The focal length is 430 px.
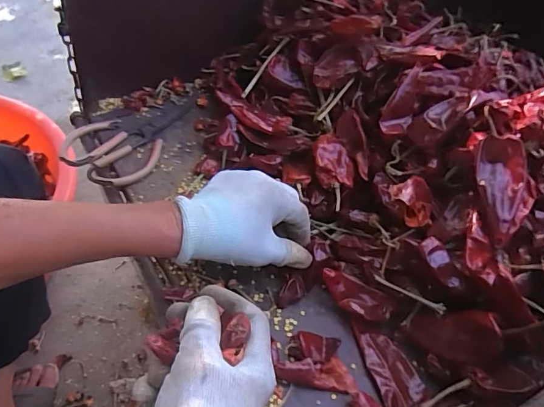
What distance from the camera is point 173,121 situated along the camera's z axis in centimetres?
55.9

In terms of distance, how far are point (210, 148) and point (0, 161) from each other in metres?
0.244

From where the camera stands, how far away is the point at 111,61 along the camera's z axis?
2.171ft

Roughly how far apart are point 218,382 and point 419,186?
9.95 inches

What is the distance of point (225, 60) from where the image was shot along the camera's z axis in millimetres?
607

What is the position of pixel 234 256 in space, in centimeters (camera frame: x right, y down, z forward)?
(-3.1, 4.4, 34.9)

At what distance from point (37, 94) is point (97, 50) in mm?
727

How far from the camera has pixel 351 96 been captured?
1.694 ft

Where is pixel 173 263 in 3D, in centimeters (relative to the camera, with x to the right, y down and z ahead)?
(-9.5, 5.8, 40.6)

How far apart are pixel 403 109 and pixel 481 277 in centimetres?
18.3

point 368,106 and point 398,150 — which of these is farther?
point 368,106

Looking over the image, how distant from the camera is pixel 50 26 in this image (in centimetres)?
151.0

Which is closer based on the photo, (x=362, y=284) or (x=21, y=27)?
(x=362, y=284)

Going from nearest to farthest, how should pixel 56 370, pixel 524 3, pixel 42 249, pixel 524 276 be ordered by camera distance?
pixel 42 249 → pixel 524 276 → pixel 56 370 → pixel 524 3

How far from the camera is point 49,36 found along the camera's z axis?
1434mm

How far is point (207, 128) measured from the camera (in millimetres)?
554

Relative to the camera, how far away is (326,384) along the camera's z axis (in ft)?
1.157

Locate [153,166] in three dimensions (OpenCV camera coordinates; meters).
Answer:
(-0.138, -0.043, 0.491)

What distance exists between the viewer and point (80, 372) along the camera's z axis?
2.405 feet

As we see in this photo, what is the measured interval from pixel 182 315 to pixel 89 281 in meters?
0.632

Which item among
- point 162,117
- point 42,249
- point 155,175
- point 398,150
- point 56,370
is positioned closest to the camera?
point 42,249

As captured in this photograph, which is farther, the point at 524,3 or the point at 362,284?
the point at 524,3

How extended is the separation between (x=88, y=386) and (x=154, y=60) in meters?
0.563
